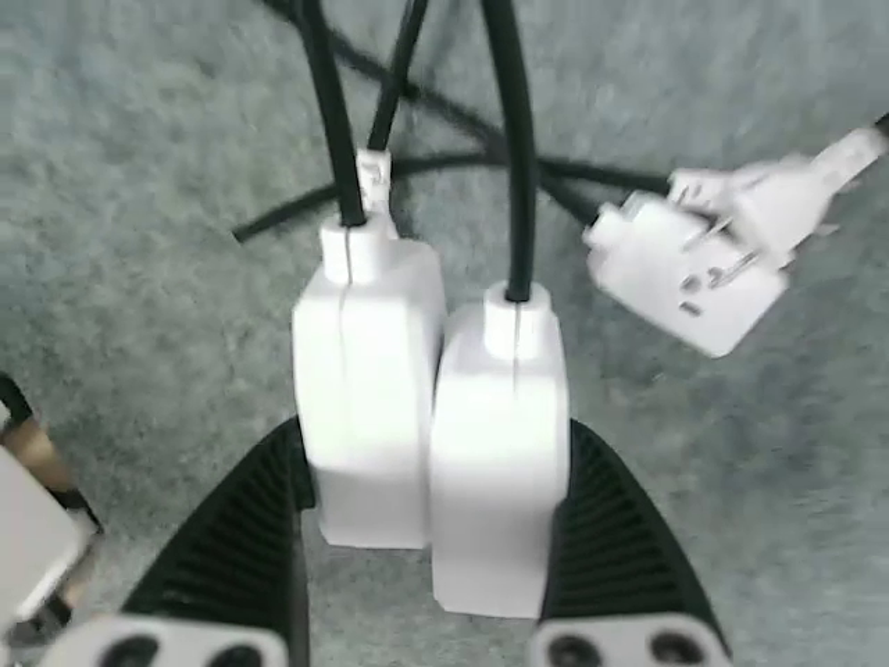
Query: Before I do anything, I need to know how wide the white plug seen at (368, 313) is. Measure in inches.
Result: 0.9 in
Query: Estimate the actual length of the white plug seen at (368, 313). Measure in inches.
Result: 2.4 in
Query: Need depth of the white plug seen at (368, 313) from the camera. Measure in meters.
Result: 0.102 m
